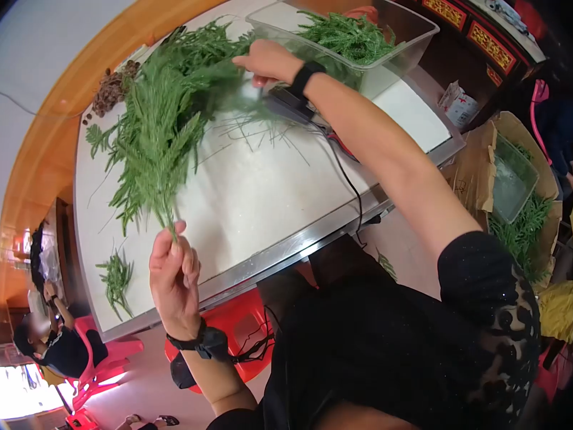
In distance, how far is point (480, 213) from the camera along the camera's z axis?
1.819 ft

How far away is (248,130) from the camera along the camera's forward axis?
408 mm

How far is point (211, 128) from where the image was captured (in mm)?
427

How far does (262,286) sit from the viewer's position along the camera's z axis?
596 millimetres

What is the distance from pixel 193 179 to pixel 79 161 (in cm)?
62.4

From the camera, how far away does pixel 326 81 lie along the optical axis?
24.3 centimetres

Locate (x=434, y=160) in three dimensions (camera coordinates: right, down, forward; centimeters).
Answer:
(28.4, -10.4, 34.0)

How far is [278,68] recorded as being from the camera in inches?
10.03

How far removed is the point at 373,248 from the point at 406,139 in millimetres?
873

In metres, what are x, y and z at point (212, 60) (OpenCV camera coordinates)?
(-0.155, -0.343, 0.374)

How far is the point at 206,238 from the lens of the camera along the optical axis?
0.381m

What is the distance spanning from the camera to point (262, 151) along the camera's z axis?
394 millimetres

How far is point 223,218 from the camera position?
38.4cm

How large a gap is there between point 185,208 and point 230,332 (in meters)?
0.519

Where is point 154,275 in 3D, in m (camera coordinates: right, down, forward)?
(-0.154, 0.070, 0.217)

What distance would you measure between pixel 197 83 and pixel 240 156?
16.8 centimetres
